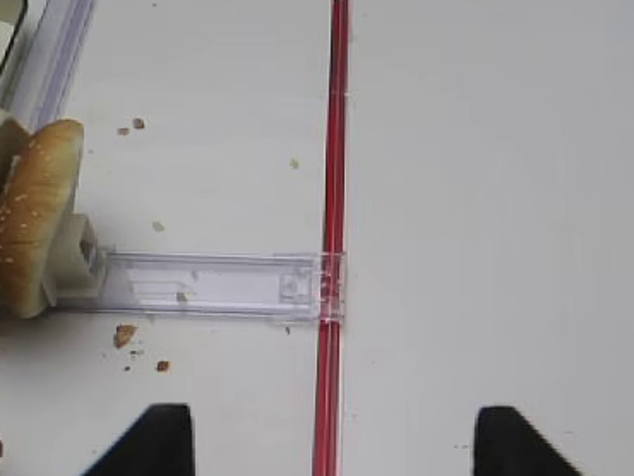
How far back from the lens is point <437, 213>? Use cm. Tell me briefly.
In this image, the depth of point <437, 213> is roughly 43.9 cm.
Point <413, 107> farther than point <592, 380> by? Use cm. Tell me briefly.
The extra depth of point <413, 107> over point <592, 380> is 10.9 cm.
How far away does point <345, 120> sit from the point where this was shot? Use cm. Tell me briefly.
Along the camera's viewing axis, point <345, 120> is 48.0 cm out.
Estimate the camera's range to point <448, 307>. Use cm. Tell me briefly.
Point <448, 307> is at a depth of 40.3 cm.
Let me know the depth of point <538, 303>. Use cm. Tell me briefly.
Along the camera's viewing axis, point <538, 303> is 40.5 cm out.
